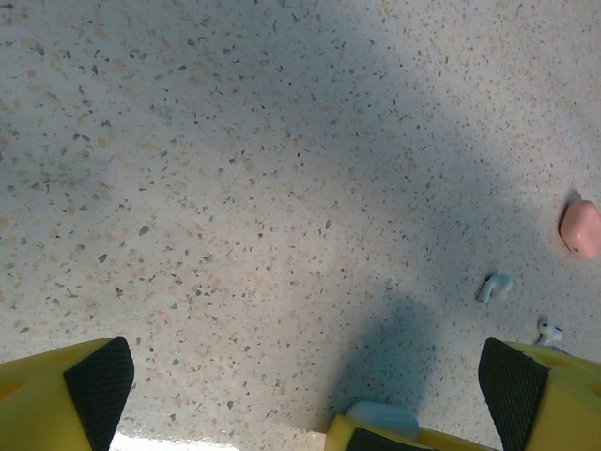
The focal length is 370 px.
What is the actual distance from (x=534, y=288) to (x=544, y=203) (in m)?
0.08

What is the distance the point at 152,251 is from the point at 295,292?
7.7cm

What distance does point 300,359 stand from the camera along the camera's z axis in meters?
0.20

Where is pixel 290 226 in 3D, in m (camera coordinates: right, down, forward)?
(-0.005, 0.001, 0.190)

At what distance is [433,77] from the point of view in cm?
23.7

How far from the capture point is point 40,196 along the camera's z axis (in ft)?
0.43

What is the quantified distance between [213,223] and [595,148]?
1.364 ft

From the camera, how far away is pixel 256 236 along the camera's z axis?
0.18 metres

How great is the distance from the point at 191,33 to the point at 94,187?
76 millimetres

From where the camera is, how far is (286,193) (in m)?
0.19

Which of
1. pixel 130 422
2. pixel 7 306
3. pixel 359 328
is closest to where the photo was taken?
pixel 7 306

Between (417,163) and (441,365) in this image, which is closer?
(417,163)

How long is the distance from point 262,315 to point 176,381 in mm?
50

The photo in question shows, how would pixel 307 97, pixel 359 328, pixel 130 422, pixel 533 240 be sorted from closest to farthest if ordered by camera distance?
pixel 130 422, pixel 307 97, pixel 359 328, pixel 533 240

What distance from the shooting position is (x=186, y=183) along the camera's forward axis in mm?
160

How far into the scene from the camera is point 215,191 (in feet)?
0.55

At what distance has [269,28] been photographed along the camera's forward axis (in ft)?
0.57

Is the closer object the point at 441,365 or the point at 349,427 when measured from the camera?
the point at 349,427

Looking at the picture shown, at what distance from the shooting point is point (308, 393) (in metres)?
0.21

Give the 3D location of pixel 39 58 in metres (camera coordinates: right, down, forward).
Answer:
(-0.092, -0.059, 0.128)

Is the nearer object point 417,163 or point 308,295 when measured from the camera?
point 308,295

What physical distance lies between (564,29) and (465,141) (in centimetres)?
17.3

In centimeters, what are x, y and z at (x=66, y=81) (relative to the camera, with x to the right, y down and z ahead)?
(-8.6, -5.3, 13.3)
